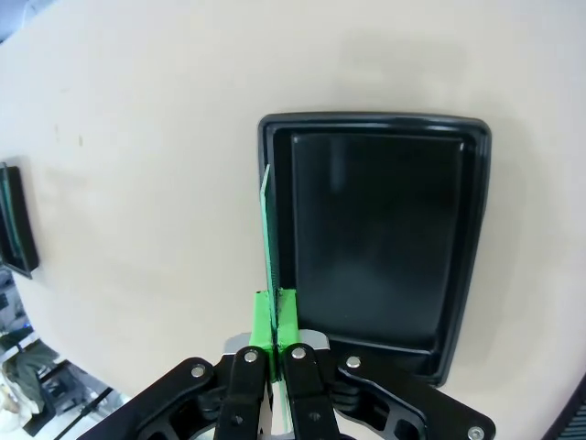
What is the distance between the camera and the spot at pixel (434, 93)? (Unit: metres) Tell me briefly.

0.184 meters.

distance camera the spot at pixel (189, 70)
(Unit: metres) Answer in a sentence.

Its depth is about 0.234 meters.

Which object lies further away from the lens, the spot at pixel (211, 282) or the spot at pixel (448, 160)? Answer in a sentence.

The spot at pixel (211, 282) lies farther out.

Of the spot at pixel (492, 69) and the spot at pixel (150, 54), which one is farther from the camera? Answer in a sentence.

My answer is the spot at pixel (150, 54).

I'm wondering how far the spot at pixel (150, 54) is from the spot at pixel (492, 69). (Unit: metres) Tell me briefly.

Close to 0.264 meters.

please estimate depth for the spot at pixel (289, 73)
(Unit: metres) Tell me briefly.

0.211 meters from the camera.

